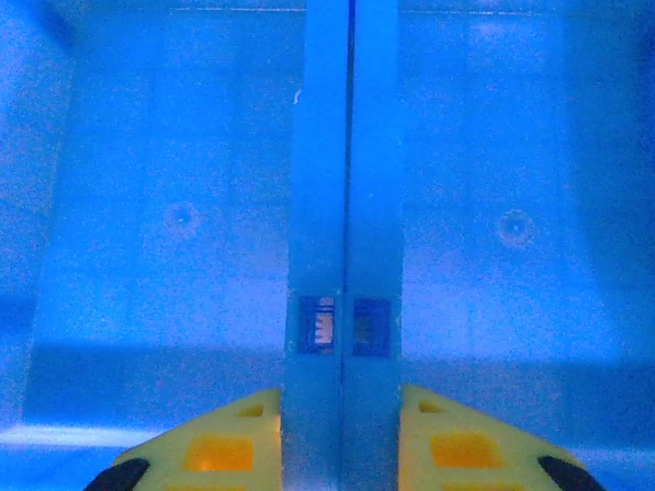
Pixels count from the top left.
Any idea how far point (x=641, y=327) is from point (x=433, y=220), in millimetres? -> Straight line: 101 mm.
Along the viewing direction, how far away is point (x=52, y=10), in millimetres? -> I'd say 203 mm.
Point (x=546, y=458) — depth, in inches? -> Looks like 2.4 in.
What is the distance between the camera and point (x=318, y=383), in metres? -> 0.080 m, roughly.
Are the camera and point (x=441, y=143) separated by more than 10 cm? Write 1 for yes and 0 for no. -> 1
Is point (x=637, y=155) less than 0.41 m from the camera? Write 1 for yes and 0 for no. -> 1
